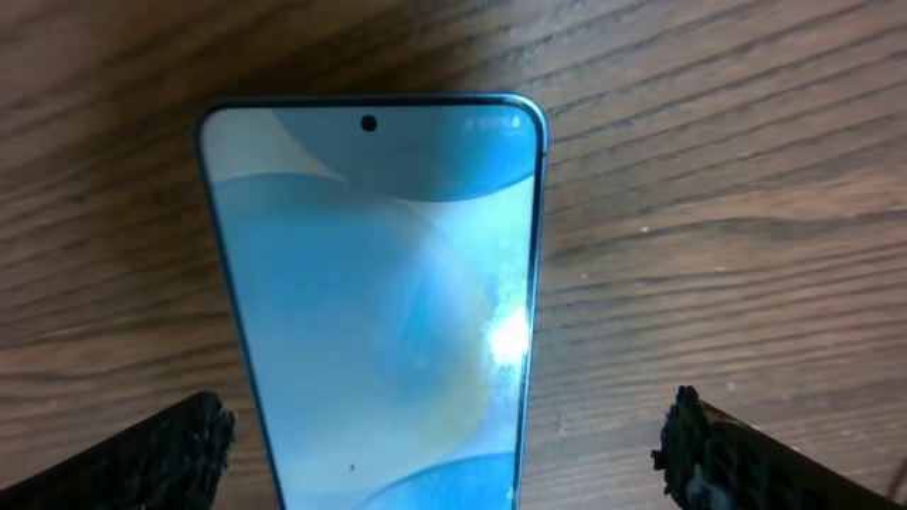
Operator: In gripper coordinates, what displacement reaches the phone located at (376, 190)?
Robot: Left by 0.016 meters, up by 0.041 meters, forward by 0.024 meters
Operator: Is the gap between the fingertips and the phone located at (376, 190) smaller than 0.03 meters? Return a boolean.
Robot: False
